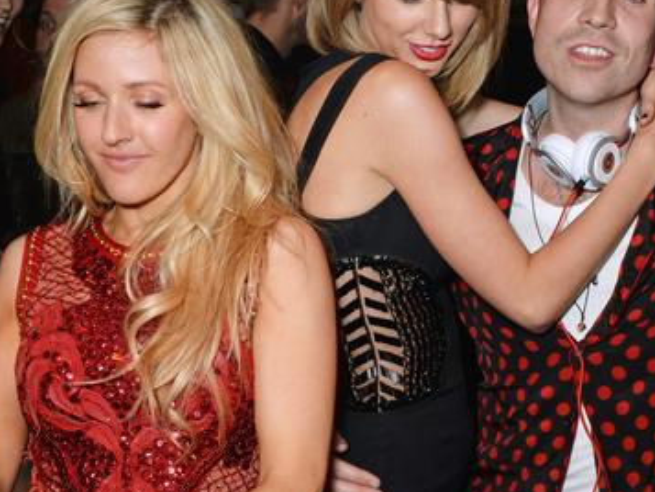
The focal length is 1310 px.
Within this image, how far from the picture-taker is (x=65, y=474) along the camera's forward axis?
1705 millimetres

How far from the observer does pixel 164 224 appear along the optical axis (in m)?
1.73

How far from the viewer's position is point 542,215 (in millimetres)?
2047

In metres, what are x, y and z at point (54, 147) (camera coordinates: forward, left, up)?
(1.84, 0.38, 0.13)

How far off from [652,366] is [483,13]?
2.03 ft

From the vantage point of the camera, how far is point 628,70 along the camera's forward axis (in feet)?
6.52

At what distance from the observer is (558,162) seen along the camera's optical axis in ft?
6.48

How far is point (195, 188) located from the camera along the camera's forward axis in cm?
173

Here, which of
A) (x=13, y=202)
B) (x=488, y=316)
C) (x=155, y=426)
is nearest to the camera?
(x=155, y=426)

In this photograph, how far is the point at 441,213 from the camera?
1.87m

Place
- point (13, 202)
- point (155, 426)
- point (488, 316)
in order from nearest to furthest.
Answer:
1. point (155, 426)
2. point (488, 316)
3. point (13, 202)

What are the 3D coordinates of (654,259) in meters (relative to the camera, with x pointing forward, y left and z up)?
(1.93, -0.49, -0.02)

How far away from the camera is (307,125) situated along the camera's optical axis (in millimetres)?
1950

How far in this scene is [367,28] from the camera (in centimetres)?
207

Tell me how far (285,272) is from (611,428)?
0.58 metres

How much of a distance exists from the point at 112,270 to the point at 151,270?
58 mm

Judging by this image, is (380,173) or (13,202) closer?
(380,173)

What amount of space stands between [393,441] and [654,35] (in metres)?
0.74

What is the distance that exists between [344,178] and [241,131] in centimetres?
25

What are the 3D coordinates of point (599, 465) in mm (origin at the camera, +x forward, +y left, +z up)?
(1893, -399, -323)

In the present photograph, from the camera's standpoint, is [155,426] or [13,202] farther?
[13,202]

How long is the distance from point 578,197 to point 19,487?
1.81m

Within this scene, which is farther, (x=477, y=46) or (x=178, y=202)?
(x=477, y=46)
